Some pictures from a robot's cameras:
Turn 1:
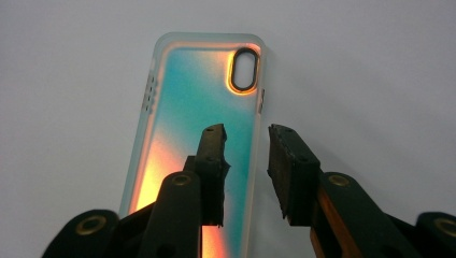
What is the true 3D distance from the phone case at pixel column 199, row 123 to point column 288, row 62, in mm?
70 millimeters.
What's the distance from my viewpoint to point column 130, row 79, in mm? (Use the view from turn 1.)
162 millimeters.
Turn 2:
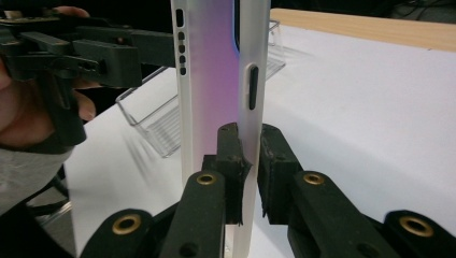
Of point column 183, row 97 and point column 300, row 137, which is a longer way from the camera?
Point column 300, row 137.
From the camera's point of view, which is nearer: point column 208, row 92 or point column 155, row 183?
Point column 208, row 92.
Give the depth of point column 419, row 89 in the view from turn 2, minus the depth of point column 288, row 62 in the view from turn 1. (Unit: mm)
114 millimeters.
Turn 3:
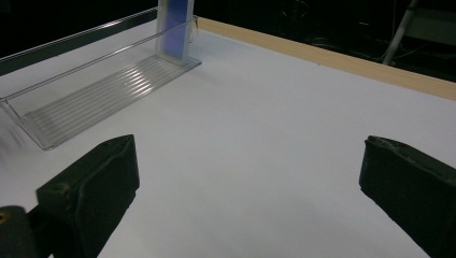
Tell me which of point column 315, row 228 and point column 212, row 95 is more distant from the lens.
Point column 212, row 95.
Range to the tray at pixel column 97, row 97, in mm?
327 millimeters.
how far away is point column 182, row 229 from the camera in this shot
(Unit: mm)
189 millimeters.
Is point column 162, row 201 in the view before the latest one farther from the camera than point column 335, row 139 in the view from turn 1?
Yes.
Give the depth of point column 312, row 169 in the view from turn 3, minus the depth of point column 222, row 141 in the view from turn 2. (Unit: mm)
137 millimeters.
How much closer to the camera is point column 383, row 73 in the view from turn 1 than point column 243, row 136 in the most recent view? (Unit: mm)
119 millimeters.
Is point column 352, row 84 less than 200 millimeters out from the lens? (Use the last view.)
No.
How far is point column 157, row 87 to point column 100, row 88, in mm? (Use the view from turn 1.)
42 millimeters.
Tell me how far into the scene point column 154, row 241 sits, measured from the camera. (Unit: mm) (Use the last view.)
183 millimeters.
